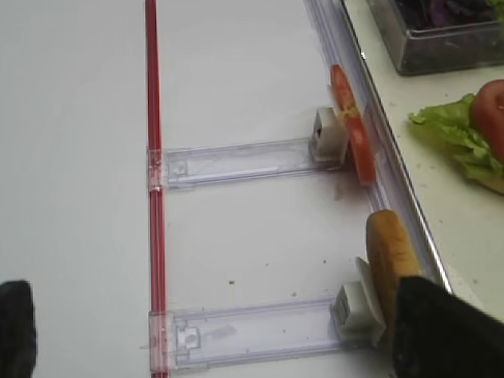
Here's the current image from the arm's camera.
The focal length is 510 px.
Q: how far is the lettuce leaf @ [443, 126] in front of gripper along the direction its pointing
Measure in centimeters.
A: 27.3 cm
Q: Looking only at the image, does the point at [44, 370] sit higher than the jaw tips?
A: no
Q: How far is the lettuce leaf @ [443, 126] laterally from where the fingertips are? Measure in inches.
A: right by 6.9 in
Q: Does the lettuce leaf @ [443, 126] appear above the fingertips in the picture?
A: yes
